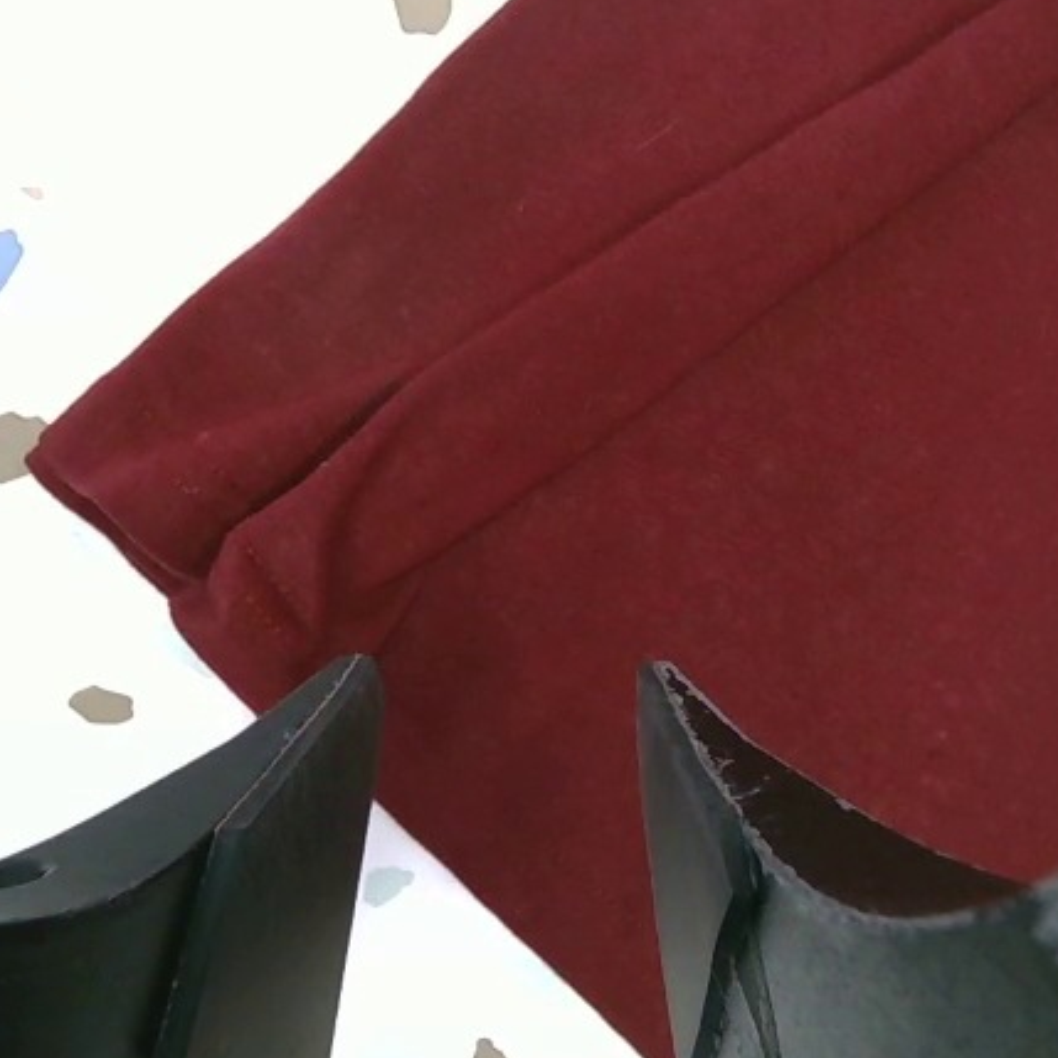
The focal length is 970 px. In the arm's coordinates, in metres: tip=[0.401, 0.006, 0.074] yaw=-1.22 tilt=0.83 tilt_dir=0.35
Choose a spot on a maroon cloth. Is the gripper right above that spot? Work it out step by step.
Maroon cloth: pixel (820, 316)
Where the gripper would land: (515, 629)
Error right in the image ≈ 0.067 m
Error up in the image ≈ 0.068 m
Image right, in the arm's axes = (cos(yaw), sin(yaw)) = (cos(-1.22), sin(-1.22)) = (0.344, -0.939)
Image up, in the arm's axes = (-sin(yaw), cos(yaw)) = (0.939, 0.344)
Move = error right * image right + error up * image up = 0.067 * (0.344, -0.939) + 0.068 * (0.939, 0.344) = (0.087, -0.040) m
New position = tip + move = (0.401, 0.006) + (0.087, -0.040) = (0.488, -0.034) m
Distance to move = sqrt(0.087^2 + (-0.040)^2) = 0.096 m
Lined up (within 0.02 m)? 0.096 >= 0.02, so no
